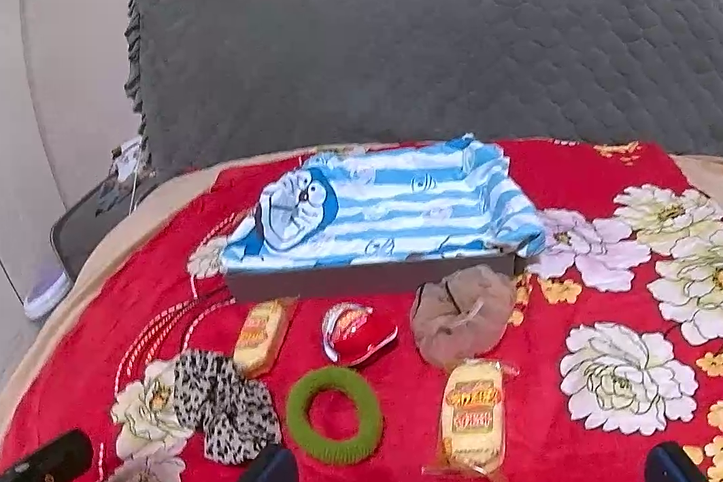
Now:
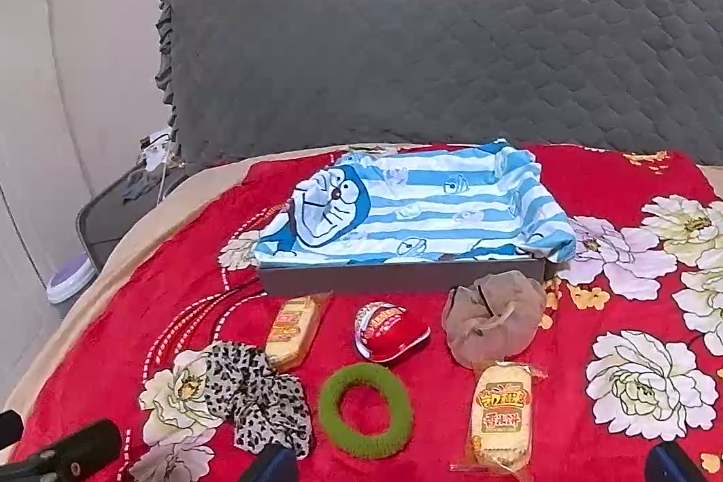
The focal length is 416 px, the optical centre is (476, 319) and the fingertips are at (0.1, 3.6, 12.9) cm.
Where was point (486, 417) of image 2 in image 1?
[456, 418]
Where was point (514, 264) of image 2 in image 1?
[482, 260]
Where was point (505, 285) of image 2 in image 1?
[472, 281]
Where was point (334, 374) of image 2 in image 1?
[302, 379]
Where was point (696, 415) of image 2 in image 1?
[676, 406]
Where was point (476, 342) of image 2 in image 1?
[444, 340]
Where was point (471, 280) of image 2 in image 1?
[439, 277]
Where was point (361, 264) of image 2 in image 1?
[327, 266]
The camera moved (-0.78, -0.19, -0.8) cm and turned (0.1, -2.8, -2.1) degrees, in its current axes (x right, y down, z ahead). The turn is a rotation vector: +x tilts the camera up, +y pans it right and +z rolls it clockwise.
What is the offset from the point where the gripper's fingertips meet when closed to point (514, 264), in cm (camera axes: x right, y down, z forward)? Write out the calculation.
Same point in image 1: (482, 260)
Lens distortion: small
With the camera's turn undone = (482, 260) rotated by (-0.1, 2.8, 2.1) degrees = (505, 261)
Disparity in x = 505 - 514 = -9 px, too small to triangulate
Estimated depth ≈ 35.2 cm
Right of the camera = (x - centre x) * depth / focal length = (514 - 476) * 35.2 / 416 = 3.2 cm
Down from the camera = (y - centre y) * depth / focal length = (264 - 319) * 35.2 / 416 = -4.7 cm
Offset = (right, down, depth) - fingertips = (3.2, -4.7, 35.2) - (0.1, 3.6, 12.9) = (3.1, -8.3, 22.3) cm
Would closing now pinch that exact spot? no
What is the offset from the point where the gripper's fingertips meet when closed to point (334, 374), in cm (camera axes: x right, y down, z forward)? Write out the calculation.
Same point in image 1: (302, 379)
Lens distortion: too large to triangulate
Estimated depth ≈ 29.9 cm
Right of the camera ≈ -10.6 cm
Down from the camera ≈ 4.2 cm
Offset = (right, down, depth) - fingertips = (-10.6, 4.2, 29.9) - (0.1, 3.6, 12.9) = (-10.7, 0.6, 17.0) cm
Would closing now pinch that exact spot? no
